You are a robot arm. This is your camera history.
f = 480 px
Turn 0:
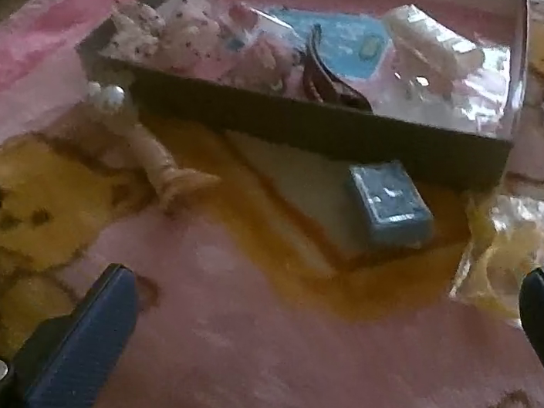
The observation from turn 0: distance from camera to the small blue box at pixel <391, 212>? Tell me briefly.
It's roughly 210 mm from the lens.
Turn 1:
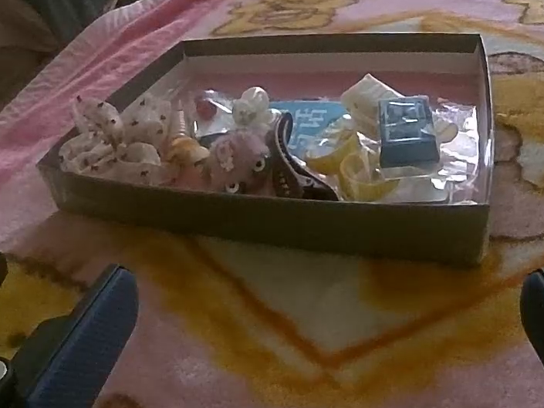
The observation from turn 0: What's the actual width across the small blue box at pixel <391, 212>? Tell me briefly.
31 mm
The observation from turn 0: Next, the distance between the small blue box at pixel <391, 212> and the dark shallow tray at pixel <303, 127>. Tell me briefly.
About 80 mm.
